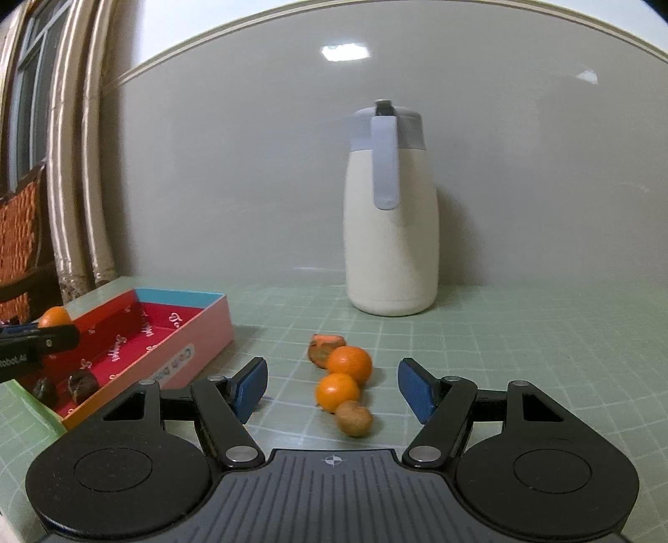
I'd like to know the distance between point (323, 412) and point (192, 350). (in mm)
141 mm
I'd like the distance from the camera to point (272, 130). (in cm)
50.6 cm
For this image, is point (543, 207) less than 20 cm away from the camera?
nope
